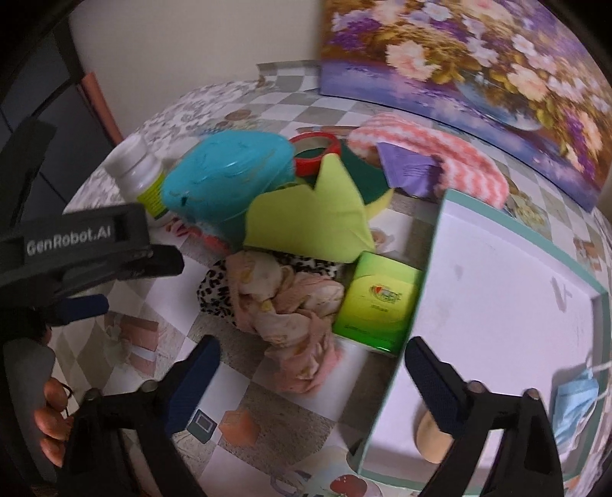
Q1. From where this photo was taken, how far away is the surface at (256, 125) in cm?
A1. 30.6

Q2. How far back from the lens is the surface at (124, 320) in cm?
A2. 17.9

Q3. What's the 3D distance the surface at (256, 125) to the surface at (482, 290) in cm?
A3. 36.3

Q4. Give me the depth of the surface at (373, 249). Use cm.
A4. 18.5

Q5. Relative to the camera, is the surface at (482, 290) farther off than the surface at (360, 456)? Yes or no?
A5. Yes.

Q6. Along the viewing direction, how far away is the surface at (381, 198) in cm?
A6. 18.6

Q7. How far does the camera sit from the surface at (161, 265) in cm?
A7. 10.9

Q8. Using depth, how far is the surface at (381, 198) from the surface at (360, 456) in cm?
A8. 19.2

